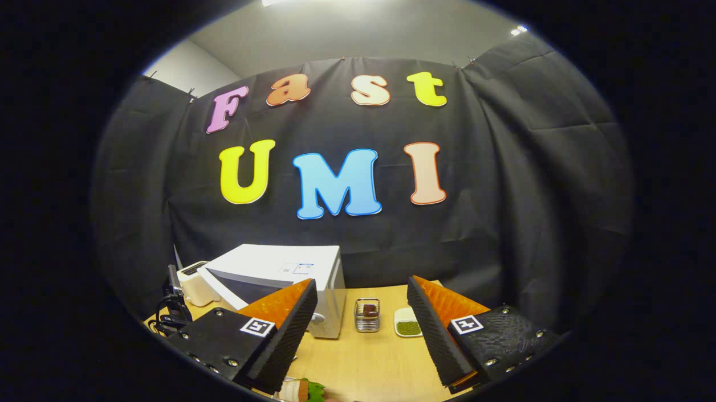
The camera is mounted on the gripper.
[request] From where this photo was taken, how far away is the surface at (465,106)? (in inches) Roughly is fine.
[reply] 27 in
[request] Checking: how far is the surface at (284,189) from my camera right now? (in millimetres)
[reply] 668 mm
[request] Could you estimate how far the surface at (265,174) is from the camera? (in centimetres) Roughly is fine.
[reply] 65 cm
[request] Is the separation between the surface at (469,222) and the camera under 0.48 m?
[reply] No
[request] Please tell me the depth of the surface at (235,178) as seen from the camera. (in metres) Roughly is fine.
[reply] 0.64 m
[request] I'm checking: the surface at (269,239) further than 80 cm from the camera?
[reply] No
